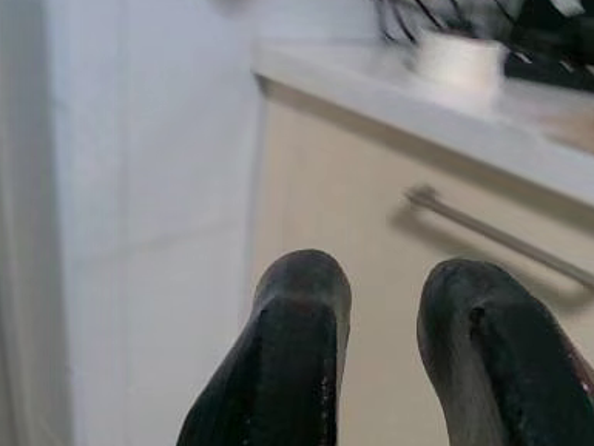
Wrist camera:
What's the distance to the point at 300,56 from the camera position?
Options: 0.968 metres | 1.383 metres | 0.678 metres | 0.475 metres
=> 0.678 metres
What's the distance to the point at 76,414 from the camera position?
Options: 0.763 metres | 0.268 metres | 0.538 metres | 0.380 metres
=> 0.763 metres
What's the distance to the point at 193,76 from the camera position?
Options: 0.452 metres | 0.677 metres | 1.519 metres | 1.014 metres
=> 0.677 metres
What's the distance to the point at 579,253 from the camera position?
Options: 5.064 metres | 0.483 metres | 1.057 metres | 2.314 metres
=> 0.483 metres
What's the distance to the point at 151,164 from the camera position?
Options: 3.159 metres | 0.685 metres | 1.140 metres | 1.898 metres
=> 0.685 metres
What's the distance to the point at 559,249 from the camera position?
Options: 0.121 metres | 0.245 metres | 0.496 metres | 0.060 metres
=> 0.496 metres
